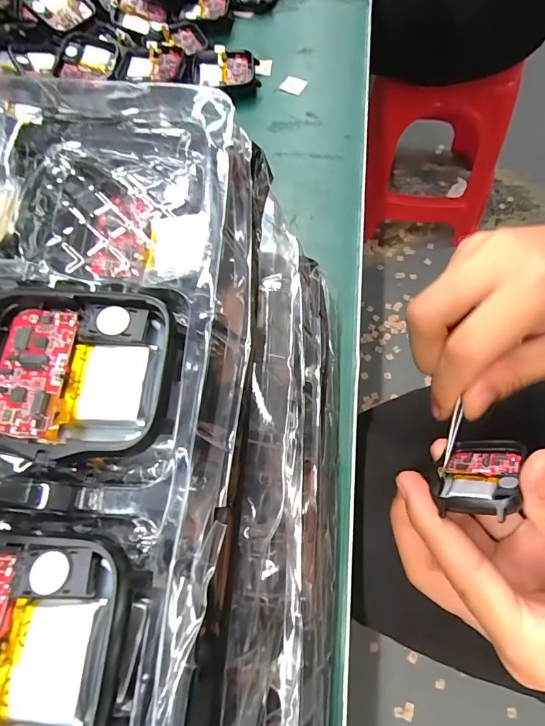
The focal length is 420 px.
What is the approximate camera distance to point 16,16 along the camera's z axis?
13.43 inches

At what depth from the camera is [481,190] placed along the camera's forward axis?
1.024 metres

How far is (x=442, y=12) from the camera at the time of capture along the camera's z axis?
665 mm

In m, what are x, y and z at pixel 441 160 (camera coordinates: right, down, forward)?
(0.542, -0.647, 1.330)

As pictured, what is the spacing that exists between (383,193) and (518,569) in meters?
1.010

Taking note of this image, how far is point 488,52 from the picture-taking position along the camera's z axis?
75.3 centimetres

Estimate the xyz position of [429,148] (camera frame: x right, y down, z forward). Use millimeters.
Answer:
(491, -667, 1296)

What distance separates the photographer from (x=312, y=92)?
29.8cm

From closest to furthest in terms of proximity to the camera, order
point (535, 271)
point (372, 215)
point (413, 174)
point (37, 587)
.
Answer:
1. point (37, 587)
2. point (535, 271)
3. point (372, 215)
4. point (413, 174)

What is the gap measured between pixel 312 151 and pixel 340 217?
2.17 inches

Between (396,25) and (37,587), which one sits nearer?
(37,587)

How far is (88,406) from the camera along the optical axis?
97 mm

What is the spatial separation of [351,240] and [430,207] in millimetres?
932

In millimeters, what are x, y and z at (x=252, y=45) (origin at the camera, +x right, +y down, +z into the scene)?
(-14, -236, 323)

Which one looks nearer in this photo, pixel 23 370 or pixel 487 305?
pixel 23 370

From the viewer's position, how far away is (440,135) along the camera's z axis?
4.122 ft

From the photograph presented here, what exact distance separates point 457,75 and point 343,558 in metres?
0.949

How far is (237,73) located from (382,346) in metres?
0.784

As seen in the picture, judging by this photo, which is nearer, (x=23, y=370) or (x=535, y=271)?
(x=23, y=370)

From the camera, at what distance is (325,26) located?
1.060 ft

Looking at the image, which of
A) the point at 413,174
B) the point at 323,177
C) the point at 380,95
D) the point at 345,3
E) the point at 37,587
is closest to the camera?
the point at 37,587

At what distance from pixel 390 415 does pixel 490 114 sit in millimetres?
841

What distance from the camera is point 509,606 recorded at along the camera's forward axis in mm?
156
